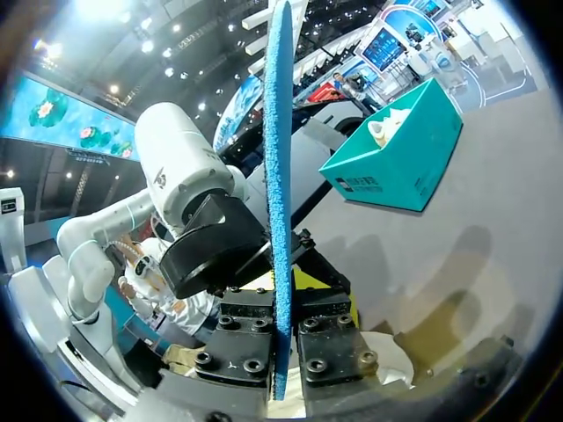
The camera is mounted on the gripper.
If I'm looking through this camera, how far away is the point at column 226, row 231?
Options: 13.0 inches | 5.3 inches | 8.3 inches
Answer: 5.3 inches
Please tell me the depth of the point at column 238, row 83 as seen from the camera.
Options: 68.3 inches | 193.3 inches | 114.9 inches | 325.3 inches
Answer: 193.3 inches
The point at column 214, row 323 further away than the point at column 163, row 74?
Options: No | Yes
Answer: No
